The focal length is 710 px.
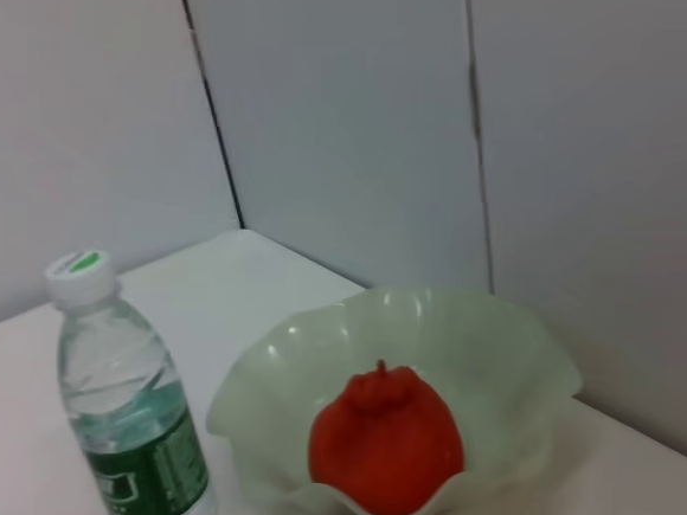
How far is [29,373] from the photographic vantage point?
0.626 m

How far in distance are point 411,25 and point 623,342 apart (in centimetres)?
24.3

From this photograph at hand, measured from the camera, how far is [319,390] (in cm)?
49.9

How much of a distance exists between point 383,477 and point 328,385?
0.131m

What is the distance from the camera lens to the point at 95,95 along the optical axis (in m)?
0.726

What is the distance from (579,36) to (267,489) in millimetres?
292

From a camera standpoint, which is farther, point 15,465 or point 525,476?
point 15,465

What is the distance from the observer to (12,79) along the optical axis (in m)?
0.685

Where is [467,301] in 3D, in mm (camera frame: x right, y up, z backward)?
(85, -30, -493)

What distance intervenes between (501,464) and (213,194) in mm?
509

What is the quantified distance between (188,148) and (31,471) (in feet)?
1.298

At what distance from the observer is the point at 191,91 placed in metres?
0.771

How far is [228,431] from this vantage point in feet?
1.374

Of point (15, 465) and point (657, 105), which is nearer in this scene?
point (657, 105)

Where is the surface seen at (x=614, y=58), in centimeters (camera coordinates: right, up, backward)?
(13.7, 10.1, -36.7)

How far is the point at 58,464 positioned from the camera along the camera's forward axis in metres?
0.504

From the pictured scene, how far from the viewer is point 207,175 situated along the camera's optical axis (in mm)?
809

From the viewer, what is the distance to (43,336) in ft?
2.248

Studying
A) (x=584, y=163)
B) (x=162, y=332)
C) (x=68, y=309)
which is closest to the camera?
(x=68, y=309)

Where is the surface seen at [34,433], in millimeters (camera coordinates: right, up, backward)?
(-232, -133, -542)

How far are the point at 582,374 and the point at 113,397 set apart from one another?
29.2 cm

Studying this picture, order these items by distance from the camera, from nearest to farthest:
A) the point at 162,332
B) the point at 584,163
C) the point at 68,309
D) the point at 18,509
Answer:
the point at 68,309 → the point at 584,163 → the point at 18,509 → the point at 162,332

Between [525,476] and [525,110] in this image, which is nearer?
[525,476]
